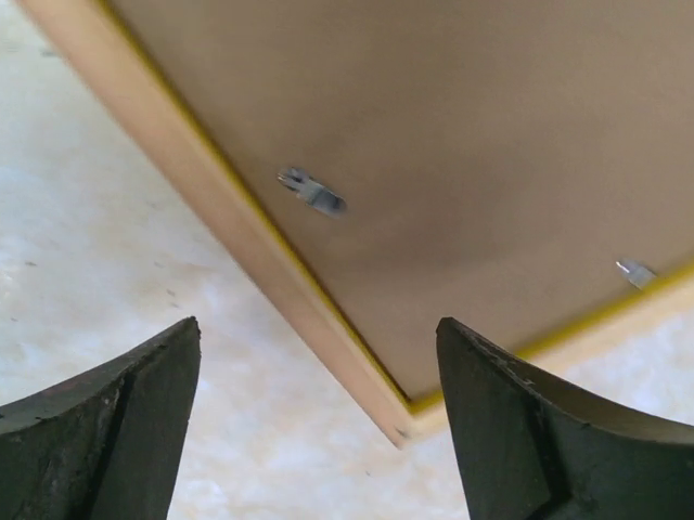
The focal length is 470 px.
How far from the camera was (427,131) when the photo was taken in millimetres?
157

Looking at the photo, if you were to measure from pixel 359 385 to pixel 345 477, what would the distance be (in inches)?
3.03

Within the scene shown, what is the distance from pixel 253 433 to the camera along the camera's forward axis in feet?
0.723

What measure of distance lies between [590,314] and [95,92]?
20.9 centimetres

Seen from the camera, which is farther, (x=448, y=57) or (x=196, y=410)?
(x=196, y=410)

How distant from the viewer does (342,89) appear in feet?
0.481

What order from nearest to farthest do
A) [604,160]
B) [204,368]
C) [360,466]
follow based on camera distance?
[604,160], [204,368], [360,466]

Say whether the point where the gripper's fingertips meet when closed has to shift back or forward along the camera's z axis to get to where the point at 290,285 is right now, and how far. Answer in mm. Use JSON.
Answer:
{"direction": "forward", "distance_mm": 23}

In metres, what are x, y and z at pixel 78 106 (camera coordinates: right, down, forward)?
(-0.080, -0.046, 0.137)

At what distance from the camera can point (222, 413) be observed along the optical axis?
0.210 m

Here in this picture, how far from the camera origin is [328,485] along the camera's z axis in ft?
0.818

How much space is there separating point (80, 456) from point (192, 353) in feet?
0.209

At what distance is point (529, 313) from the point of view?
202 mm

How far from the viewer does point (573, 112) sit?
6.40 inches

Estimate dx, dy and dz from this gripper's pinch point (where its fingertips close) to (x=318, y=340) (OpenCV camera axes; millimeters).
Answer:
(-3, 11, 39)

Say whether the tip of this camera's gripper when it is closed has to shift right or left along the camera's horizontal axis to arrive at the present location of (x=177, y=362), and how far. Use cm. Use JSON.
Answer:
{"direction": "left", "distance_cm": 3.6}

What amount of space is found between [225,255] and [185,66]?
0.065 metres

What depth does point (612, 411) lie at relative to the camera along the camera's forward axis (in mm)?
80

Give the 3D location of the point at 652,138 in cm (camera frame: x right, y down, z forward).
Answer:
(11.1, -4.4, 17.3)

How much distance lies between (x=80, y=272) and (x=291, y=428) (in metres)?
0.118

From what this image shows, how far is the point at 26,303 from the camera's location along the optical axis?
16.7 centimetres

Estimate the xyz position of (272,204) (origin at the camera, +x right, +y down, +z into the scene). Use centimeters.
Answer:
(-2.5, -1.9, 16.0)

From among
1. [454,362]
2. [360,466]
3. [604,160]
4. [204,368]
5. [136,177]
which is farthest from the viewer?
[360,466]

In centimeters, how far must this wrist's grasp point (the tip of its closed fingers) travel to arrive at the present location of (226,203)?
5.1

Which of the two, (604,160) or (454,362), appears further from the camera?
(604,160)

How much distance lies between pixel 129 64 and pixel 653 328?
0.797 feet

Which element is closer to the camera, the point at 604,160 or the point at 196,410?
the point at 604,160
